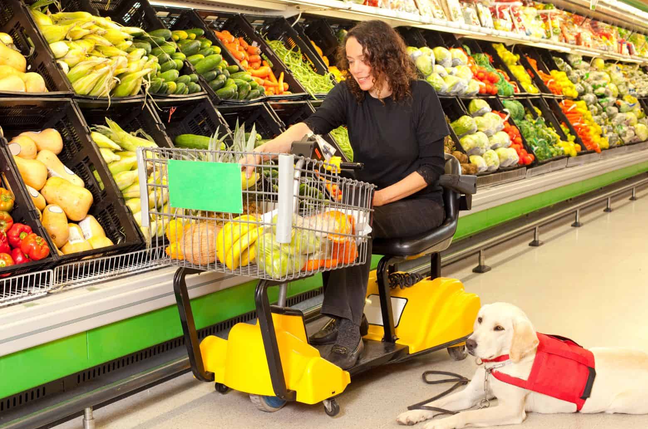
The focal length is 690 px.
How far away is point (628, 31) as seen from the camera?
10.1 meters

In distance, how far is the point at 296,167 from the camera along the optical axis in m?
2.10

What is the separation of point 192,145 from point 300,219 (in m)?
1.43

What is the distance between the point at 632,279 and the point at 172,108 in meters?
3.20

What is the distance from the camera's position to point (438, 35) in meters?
6.30

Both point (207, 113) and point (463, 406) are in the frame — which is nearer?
point (463, 406)

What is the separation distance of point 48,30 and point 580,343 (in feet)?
9.59

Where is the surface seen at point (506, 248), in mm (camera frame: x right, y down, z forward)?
(1505, 285, 5652)

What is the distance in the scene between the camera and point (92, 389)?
2.73m

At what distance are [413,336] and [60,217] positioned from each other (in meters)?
1.55

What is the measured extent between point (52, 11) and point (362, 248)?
6.74 feet

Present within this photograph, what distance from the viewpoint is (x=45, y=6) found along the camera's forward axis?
3.30 meters

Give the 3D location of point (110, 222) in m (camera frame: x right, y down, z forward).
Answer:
(-0.91, 0.04, 2.92)

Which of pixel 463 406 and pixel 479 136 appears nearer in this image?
pixel 463 406

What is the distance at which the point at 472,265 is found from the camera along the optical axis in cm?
508

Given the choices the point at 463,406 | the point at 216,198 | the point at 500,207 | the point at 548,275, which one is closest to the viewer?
the point at 216,198

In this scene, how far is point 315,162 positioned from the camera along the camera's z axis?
220 centimetres

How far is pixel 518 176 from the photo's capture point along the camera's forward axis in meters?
6.12

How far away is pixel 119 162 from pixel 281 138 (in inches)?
30.4

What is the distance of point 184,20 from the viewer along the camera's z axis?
4.12 meters

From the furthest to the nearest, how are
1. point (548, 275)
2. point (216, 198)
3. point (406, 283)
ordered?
point (548, 275), point (406, 283), point (216, 198)

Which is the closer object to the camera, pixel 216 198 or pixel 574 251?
pixel 216 198

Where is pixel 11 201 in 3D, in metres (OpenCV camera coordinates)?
(-1.17, -0.05, 2.57)
